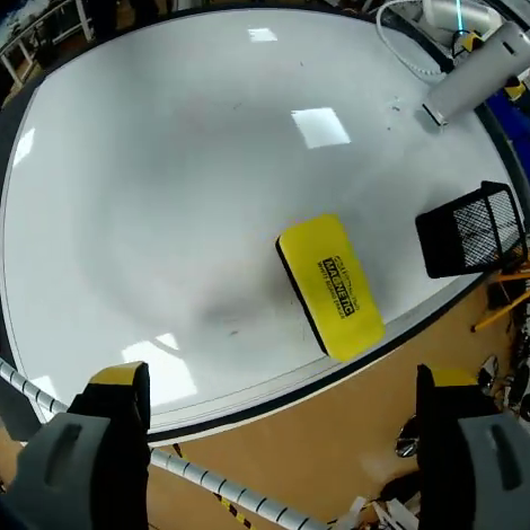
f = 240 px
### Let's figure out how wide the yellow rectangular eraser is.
54 mm.

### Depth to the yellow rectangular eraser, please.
173 mm.

